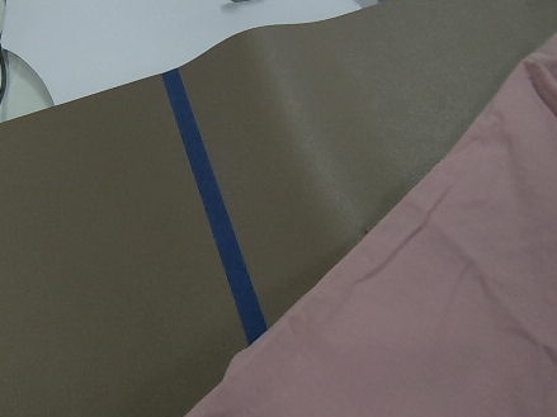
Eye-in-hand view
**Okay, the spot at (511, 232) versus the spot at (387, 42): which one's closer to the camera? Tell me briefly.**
The spot at (511, 232) is nearer the lens.

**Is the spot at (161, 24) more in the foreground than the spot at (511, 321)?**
no

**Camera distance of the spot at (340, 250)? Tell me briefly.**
28 cm.

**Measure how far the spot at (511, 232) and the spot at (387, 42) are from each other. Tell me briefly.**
Estimated: 13 cm.

